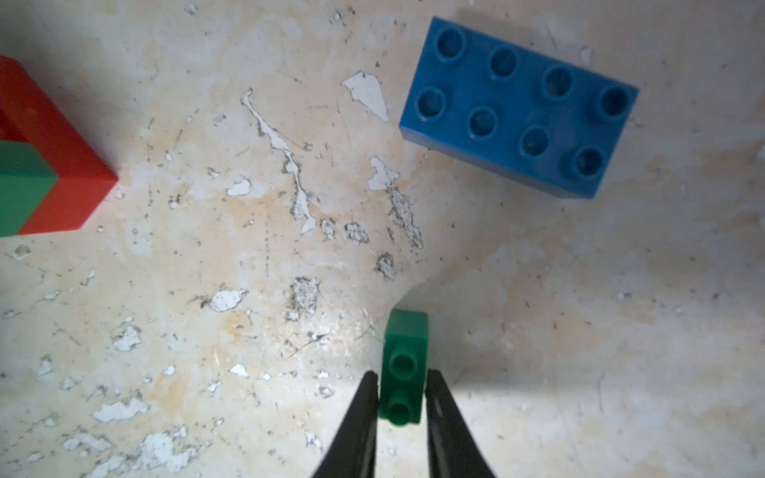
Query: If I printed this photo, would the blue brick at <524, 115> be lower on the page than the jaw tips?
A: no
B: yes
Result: A
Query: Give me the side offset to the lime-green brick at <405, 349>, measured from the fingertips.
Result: right: 3 millimeters
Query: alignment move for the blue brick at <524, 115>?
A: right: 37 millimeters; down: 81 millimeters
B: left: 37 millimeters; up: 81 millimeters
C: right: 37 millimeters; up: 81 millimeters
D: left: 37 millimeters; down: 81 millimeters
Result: C
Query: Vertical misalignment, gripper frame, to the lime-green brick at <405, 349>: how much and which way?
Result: up: 19 millimeters
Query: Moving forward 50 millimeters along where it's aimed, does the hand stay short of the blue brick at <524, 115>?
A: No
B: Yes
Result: A
